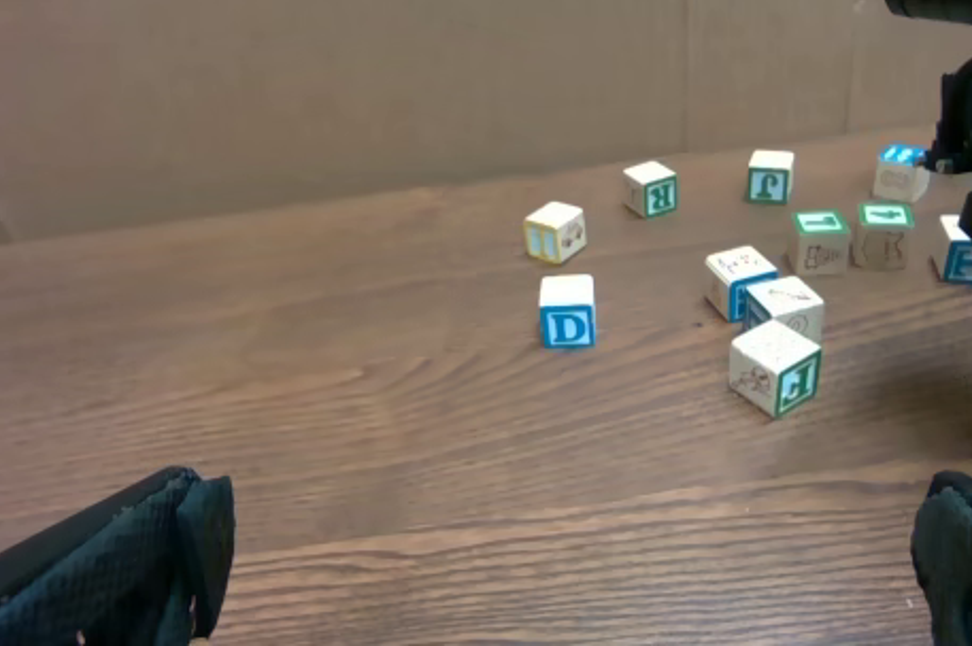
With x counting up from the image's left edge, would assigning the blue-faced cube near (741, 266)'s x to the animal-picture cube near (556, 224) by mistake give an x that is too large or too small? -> too large
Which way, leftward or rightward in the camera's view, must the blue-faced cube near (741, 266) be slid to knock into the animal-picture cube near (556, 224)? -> leftward
